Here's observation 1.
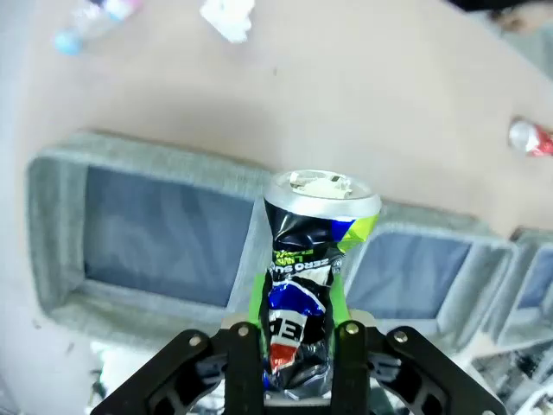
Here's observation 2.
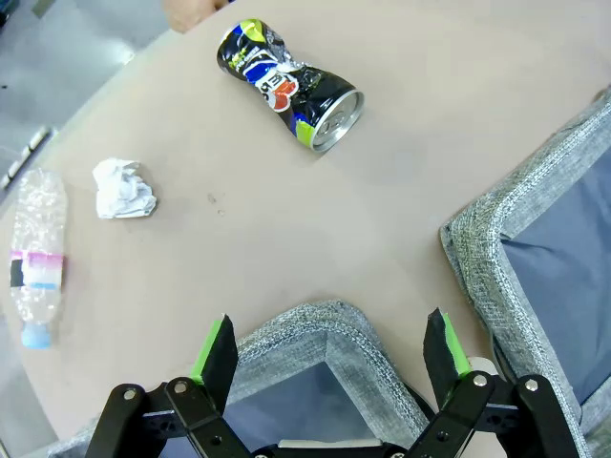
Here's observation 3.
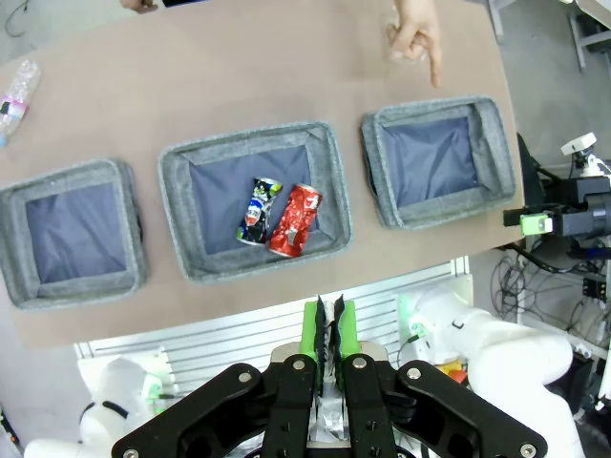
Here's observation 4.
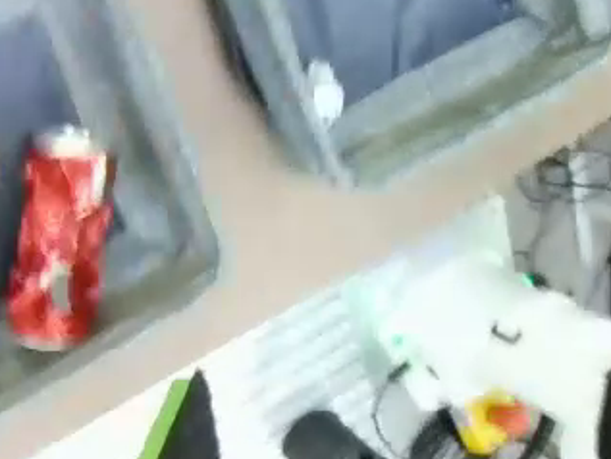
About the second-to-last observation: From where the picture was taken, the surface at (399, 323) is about 0.853 metres away.
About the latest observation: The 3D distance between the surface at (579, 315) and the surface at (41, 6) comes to 0.535 metres.
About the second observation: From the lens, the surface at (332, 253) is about 0.241 metres away.
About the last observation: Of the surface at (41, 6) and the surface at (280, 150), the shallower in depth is the surface at (41, 6).
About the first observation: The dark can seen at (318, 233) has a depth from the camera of 0.118 metres.
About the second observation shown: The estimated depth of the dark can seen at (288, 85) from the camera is 0.213 metres.
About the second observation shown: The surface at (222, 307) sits 0.249 metres from the camera.
